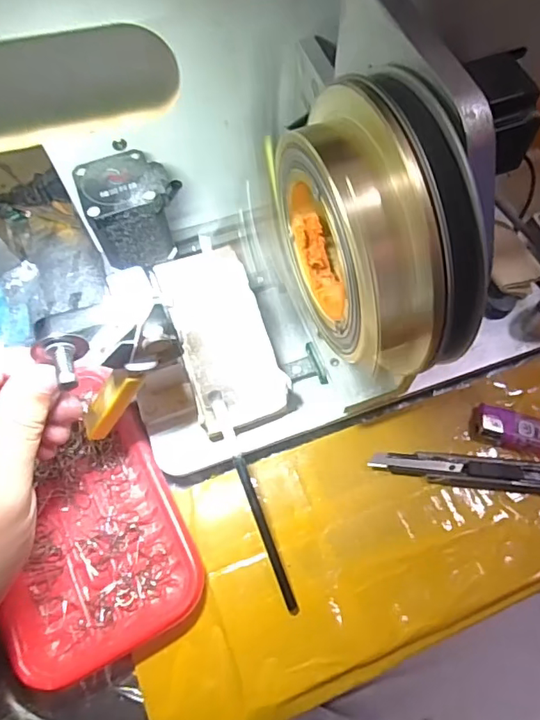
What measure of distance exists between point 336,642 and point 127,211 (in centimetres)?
26.2

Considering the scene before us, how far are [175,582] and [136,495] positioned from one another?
2.25 inches

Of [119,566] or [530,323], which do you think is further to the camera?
[530,323]

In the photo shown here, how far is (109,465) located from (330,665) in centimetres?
17.2

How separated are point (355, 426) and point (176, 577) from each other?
0.141 metres

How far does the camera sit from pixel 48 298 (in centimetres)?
37.9

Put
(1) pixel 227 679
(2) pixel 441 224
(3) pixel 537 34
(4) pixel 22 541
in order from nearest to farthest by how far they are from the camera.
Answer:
(2) pixel 441 224, (4) pixel 22 541, (1) pixel 227 679, (3) pixel 537 34

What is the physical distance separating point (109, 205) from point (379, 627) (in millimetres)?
275

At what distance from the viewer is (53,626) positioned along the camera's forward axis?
0.284 metres

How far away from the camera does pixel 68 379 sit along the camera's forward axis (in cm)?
21.4

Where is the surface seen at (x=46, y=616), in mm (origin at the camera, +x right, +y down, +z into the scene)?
(-124, 143, 285)

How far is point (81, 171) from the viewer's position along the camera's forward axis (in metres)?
0.290

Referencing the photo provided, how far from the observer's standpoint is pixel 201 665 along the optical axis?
0.277m

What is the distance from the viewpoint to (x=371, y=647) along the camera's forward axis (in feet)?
0.927

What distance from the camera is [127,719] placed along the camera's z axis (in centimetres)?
27.1

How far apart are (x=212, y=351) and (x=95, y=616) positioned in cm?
16.9

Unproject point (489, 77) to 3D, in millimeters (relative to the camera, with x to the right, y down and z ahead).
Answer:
(127, -163, 297)

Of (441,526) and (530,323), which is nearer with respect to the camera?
(441,526)

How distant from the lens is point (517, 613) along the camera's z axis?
1.421ft

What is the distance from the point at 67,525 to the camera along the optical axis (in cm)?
30.9

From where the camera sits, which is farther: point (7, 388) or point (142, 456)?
point (142, 456)

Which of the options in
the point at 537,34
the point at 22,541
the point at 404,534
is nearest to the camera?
the point at 22,541

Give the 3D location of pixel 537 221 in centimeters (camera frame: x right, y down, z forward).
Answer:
(19.2, -10.0, 37.0)
